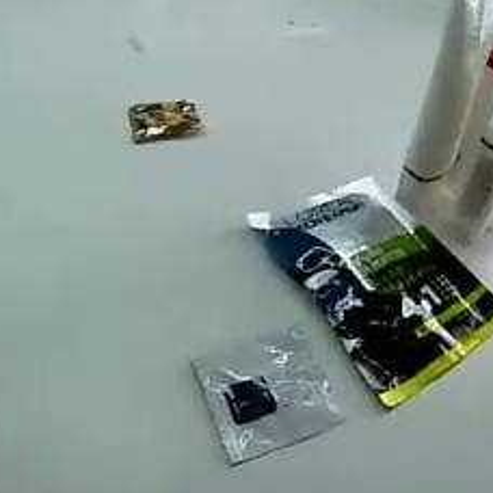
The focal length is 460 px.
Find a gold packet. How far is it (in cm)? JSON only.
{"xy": [154, 122], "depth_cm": 41.0}
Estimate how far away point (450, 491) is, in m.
0.176
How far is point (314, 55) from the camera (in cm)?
56.5
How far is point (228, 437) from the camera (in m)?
0.201
